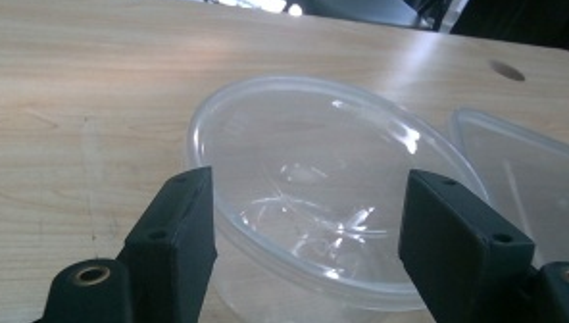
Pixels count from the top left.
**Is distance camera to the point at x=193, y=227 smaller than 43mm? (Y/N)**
N

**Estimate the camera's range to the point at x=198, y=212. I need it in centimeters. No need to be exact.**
Maybe 9cm.

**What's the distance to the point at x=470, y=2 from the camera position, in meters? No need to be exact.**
Roughly 1.47m from the viewpoint.

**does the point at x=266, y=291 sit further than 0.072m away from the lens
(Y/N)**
Y

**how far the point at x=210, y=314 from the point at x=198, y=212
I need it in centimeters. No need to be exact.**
10cm or so.

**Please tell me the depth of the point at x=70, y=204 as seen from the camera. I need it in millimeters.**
It's about 186mm away.

